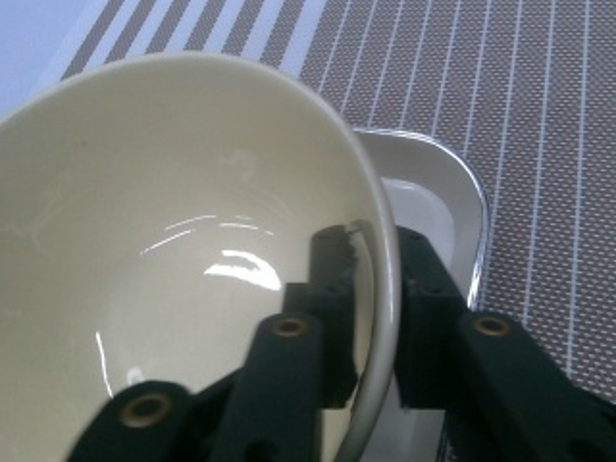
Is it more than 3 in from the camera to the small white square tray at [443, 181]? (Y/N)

Y

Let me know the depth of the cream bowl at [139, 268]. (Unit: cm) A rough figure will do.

Its depth is about 13 cm.

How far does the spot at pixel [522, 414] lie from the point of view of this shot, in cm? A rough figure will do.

5 cm.

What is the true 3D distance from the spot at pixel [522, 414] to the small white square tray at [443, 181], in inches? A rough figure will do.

4 in or so.

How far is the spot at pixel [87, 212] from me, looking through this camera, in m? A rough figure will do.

About 0.11 m from the camera.

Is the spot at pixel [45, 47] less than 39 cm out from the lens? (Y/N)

Y

